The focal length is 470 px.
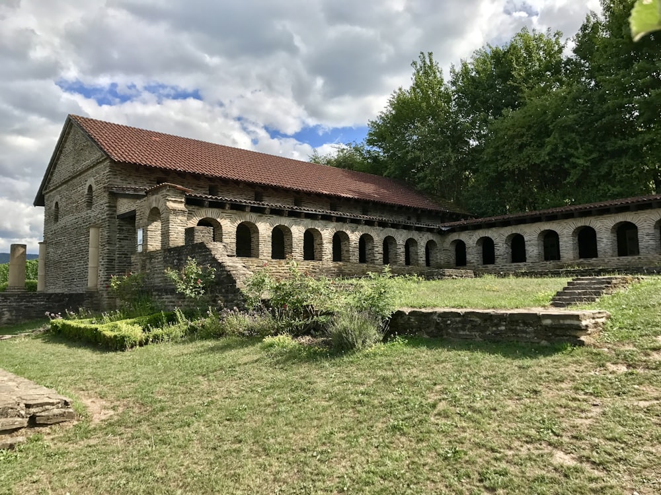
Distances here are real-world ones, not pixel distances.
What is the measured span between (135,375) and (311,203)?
16429mm

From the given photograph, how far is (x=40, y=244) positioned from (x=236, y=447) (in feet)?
77.6

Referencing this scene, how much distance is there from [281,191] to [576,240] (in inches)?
540

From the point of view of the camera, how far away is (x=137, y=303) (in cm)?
1445

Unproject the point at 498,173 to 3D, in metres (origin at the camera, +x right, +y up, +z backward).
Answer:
(10.33, 4.54, -28.69)

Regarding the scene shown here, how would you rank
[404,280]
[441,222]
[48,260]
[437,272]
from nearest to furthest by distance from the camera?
[404,280] < [437,272] < [48,260] < [441,222]

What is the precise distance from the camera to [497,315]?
715cm

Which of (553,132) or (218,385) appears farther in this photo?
(553,132)

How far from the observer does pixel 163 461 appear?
15.4ft

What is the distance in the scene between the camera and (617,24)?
75.4 ft

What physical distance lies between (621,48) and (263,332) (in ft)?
75.9

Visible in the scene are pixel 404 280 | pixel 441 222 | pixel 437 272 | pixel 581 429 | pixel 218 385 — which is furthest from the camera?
pixel 441 222

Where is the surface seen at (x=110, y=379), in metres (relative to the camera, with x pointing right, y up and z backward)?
(-3.65, -2.19, -7.72)

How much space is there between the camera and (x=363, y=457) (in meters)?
4.35

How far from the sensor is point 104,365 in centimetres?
883

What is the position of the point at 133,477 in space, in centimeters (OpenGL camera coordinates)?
(-187, -219, -443)

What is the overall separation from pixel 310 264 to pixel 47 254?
14.2 metres

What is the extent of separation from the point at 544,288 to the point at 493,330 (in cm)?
571

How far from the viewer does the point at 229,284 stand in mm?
11898

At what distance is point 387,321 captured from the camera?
8.53 meters

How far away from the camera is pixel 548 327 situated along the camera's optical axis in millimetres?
6543

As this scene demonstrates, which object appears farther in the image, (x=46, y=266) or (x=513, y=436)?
(x=46, y=266)
